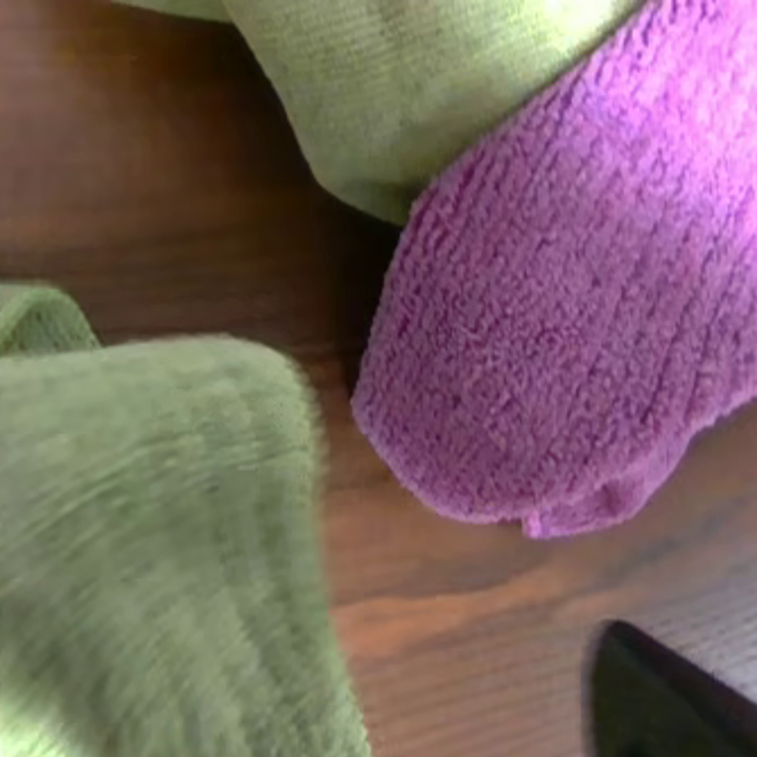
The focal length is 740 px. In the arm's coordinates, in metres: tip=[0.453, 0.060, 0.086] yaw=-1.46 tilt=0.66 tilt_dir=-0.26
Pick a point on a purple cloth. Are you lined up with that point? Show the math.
Purple cloth: pixel (706, 238)
Where the gripper would land if it went straight down: (235, 639)
Error right in the image ≈ 0.101 m
Error up in the image ≈ 0.080 m
Image right, in the arm's axes = (cos(yaw), sin(yaw)) = (cos(-1.46), sin(-1.46)) = (0.111, -0.994)
Image up, in the arm's axes = (-sin(yaw), cos(yaw)) = (0.994, 0.111)
Move = error right × image right + error up × image up = 0.101 × (0.111, -0.994) + 0.080 × (0.994, 0.111) = (0.091, -0.092) m
Target = tip + move = (0.453, 0.060) + (0.091, -0.092) = (0.544, -0.032) m
Distance to move = √(0.091² + (-0.092)²) = 0.129 m
Lined up (within 0.02 m)? 0.129 ≥ 0.02, so no
